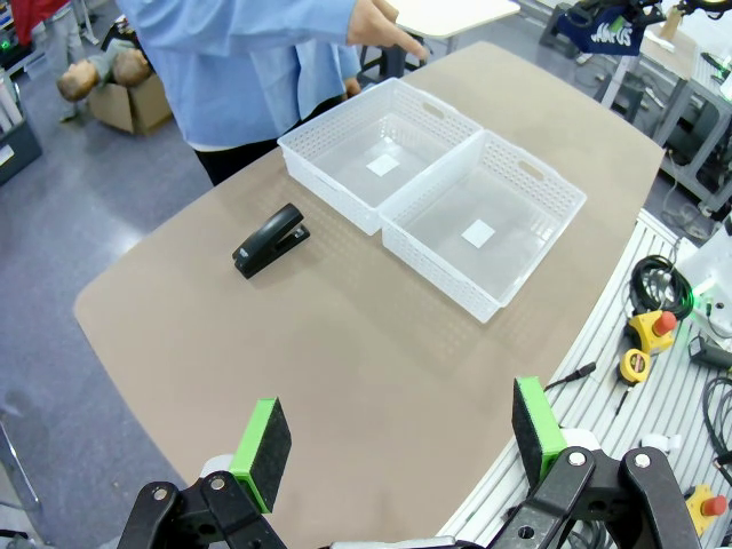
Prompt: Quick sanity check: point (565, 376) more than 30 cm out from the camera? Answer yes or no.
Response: Yes.

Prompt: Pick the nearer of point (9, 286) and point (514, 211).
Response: point (514, 211)

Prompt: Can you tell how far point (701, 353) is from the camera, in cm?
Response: 66.2

